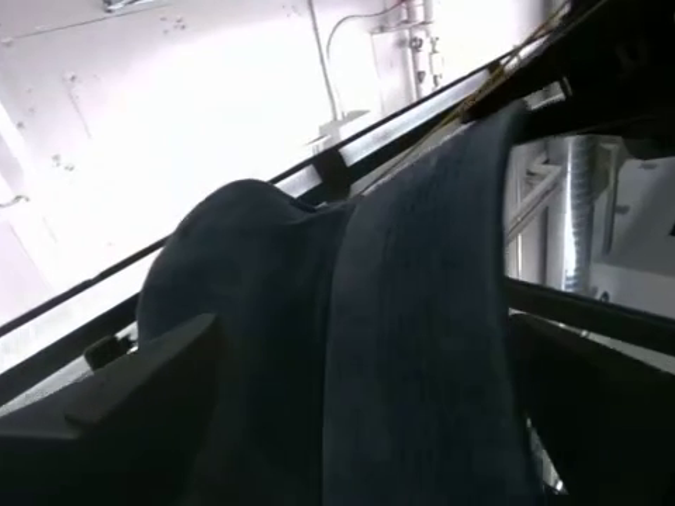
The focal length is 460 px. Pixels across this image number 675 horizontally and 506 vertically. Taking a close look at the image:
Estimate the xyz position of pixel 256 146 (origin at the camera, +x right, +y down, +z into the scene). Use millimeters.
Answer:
(-428, -561, 2398)

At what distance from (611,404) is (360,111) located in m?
2.987

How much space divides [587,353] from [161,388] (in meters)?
0.075

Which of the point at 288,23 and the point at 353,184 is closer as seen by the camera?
the point at 353,184

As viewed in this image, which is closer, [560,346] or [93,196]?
[560,346]

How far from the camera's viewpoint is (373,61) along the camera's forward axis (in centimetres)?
291.4

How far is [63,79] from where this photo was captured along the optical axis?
1721 millimetres

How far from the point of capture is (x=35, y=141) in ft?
5.529

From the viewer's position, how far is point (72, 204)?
1806mm

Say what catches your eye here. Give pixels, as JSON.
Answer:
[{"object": "hat", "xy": [370, 323]}]

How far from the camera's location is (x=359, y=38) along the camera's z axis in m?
2.800

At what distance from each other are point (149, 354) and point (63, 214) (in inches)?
79.79

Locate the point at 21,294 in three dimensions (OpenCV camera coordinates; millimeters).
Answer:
(-1228, 162, 1718)

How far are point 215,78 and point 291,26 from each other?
577 millimetres

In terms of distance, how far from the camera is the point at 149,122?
1981 mm

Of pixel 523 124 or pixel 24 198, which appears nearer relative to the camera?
pixel 523 124

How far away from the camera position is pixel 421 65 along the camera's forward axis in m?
3.061

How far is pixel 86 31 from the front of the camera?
1.750 meters
